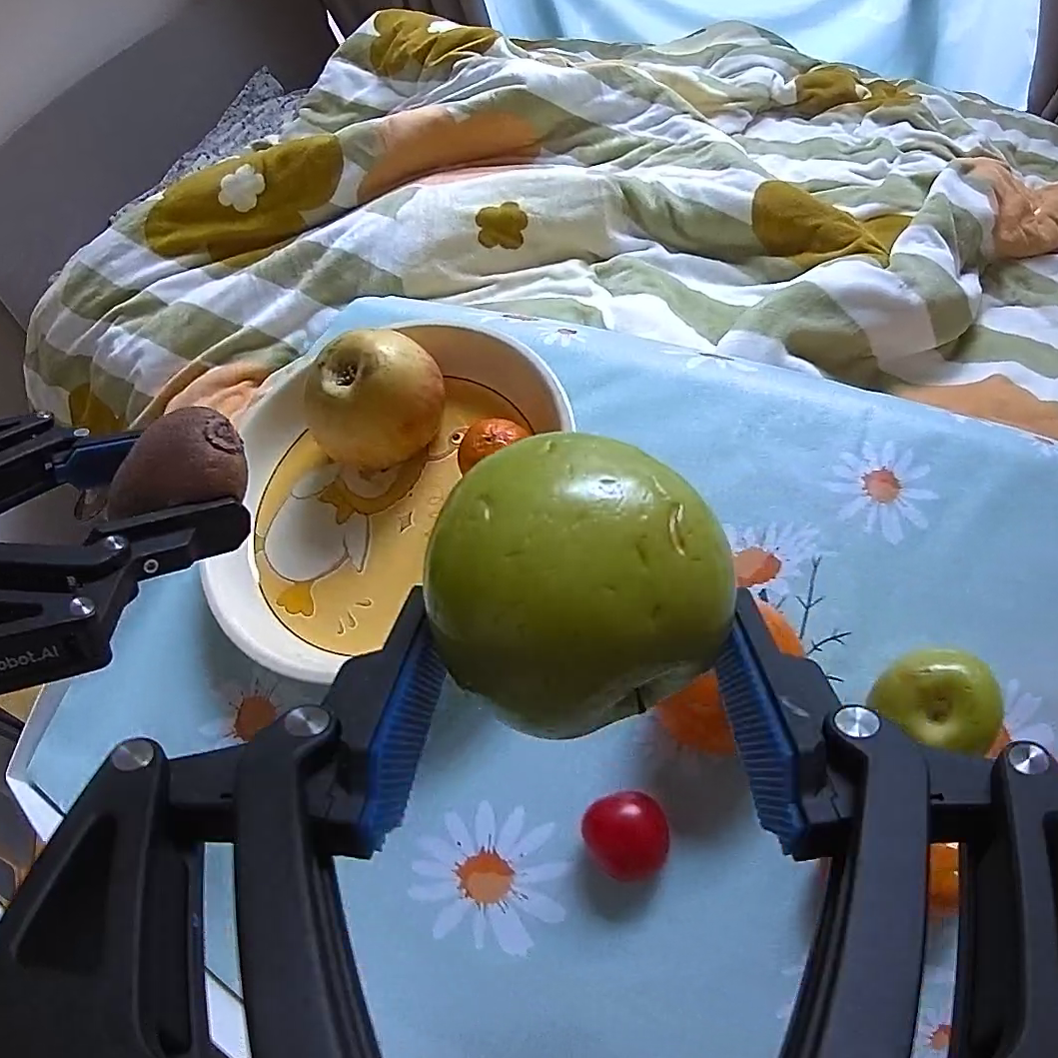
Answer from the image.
The true width of the green apple at [576, 566] is 0.05 m.
The striped quilt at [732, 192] appears at a camera distance of 0.64 m.
